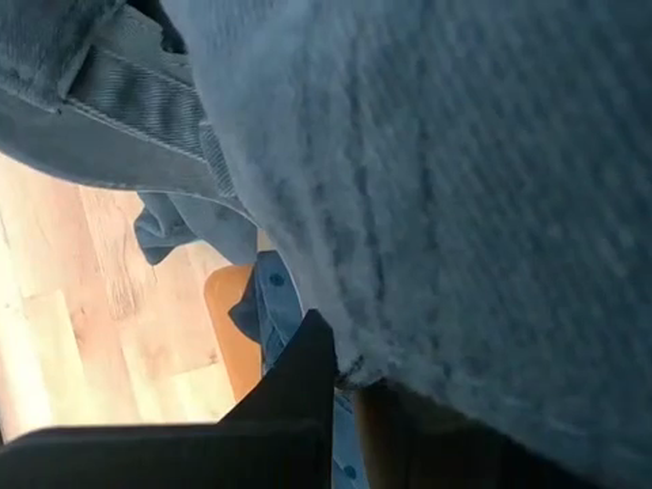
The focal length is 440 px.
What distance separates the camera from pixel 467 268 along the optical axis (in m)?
0.063

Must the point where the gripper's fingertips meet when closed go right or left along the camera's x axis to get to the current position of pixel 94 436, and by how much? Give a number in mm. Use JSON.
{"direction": "left", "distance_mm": 20}

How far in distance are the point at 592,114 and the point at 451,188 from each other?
18 mm

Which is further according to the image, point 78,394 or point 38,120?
point 78,394

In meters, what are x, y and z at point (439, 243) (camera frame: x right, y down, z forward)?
(0.016, 0.000, 0.065)

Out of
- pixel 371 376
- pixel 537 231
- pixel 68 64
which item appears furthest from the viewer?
pixel 68 64

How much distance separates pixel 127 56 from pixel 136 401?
378 millimetres

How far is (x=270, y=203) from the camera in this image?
8.5cm

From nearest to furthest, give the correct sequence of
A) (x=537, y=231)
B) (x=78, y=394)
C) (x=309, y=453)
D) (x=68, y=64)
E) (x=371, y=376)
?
(x=309, y=453) → (x=537, y=231) → (x=371, y=376) → (x=68, y=64) → (x=78, y=394)

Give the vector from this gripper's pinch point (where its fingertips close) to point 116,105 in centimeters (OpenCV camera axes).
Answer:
(-6.1, -6.0, 1.0)

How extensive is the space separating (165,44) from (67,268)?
1.241ft

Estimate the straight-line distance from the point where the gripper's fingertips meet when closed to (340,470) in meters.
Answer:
0.221

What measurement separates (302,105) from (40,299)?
457 millimetres

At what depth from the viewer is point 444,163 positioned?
62 mm

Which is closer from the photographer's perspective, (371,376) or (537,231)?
(537,231)

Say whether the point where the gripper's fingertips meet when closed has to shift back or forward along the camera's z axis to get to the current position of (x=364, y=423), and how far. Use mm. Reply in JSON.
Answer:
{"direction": "back", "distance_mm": 25}

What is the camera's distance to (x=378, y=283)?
0.072 m

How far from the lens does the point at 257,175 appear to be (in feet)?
0.284

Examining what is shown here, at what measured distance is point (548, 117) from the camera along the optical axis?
0.054m

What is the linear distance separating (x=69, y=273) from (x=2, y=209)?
0.104m

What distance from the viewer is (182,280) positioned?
0.408 meters

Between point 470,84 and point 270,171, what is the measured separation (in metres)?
0.039

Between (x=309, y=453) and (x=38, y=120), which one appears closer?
(x=309, y=453)

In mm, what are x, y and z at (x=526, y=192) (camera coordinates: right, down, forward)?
(25, -7, 57)

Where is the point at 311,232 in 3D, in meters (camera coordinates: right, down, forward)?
(-0.003, -0.002, 0.079)

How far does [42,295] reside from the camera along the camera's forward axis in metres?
0.422

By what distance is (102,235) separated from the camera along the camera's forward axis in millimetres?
418
